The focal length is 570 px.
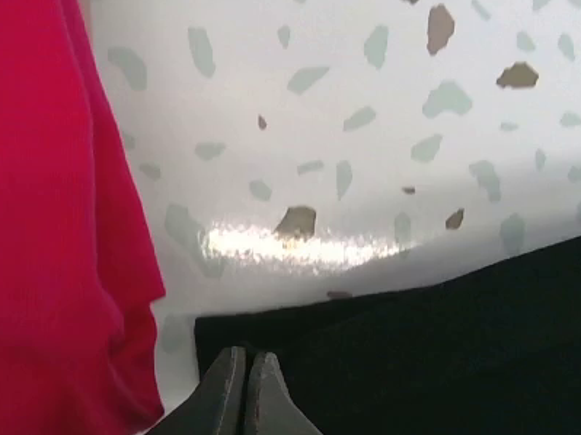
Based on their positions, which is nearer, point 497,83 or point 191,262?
point 191,262

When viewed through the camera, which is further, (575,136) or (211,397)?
(575,136)

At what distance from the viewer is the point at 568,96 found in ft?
0.821

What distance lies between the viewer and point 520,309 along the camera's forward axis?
8.69 inches

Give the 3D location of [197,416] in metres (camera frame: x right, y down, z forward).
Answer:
(-0.016, 0.034, 0.095)

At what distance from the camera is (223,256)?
21.3 centimetres

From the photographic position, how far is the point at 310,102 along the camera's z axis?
0.225 meters

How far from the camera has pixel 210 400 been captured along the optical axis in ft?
0.336

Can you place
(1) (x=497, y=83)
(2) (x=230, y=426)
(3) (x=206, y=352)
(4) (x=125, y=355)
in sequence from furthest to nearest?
(1) (x=497, y=83) → (3) (x=206, y=352) → (4) (x=125, y=355) → (2) (x=230, y=426)

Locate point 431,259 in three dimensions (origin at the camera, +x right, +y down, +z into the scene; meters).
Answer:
(0.057, 0.017, 0.231)

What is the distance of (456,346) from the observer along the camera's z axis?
214 millimetres

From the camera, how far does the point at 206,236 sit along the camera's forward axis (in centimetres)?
21.3

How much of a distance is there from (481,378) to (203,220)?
123mm

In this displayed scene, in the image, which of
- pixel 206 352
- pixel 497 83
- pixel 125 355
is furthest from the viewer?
pixel 497 83

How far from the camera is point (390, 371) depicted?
8.21 inches

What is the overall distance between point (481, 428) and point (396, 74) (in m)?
0.143

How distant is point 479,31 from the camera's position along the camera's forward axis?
243 mm

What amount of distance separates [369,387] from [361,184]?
7.9cm

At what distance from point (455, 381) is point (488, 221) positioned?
0.068 meters

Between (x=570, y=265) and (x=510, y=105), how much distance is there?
2.79 inches

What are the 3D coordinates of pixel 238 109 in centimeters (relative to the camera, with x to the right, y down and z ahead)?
(-2.0, -4.0, 21.9)

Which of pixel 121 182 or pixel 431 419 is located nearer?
pixel 121 182

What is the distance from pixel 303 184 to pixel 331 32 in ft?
0.199
